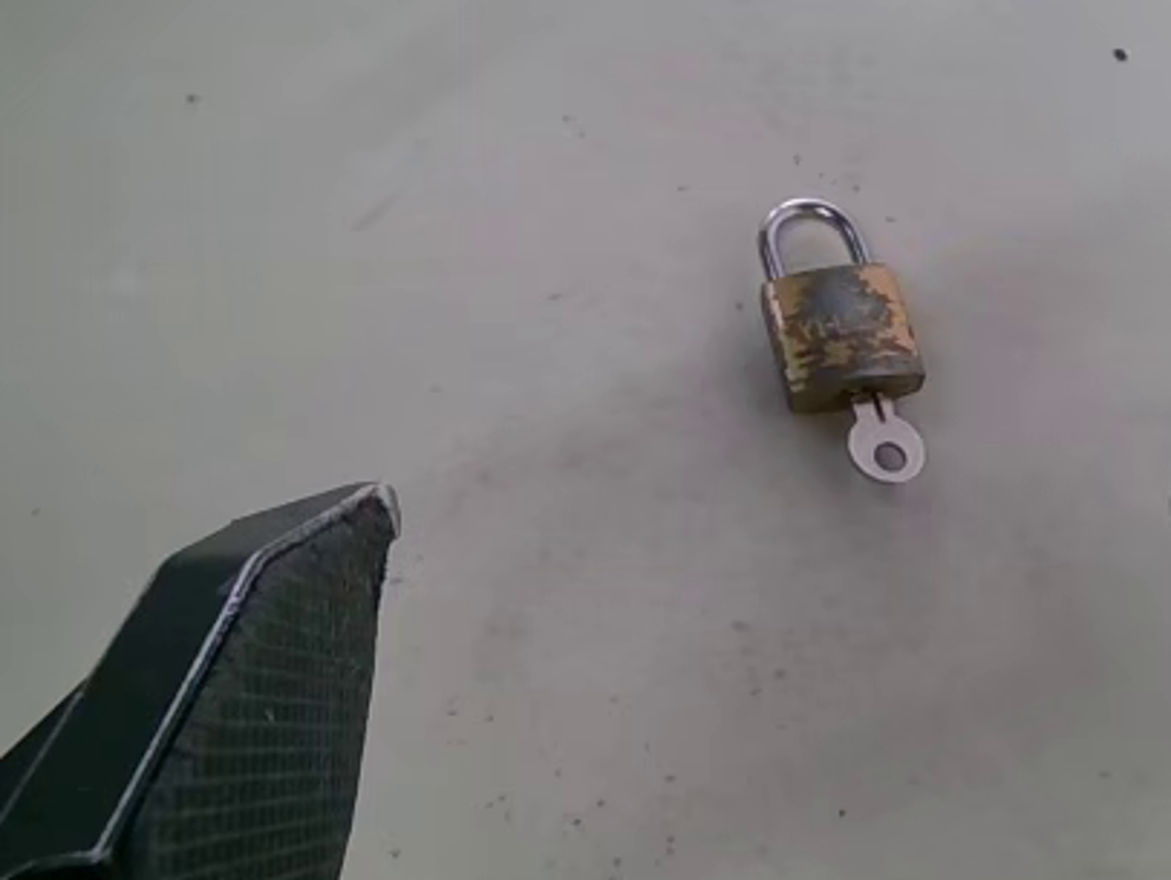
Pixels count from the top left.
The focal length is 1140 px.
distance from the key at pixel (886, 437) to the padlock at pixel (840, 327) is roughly 20 millimeters
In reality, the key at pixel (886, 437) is 12 millimeters wide.
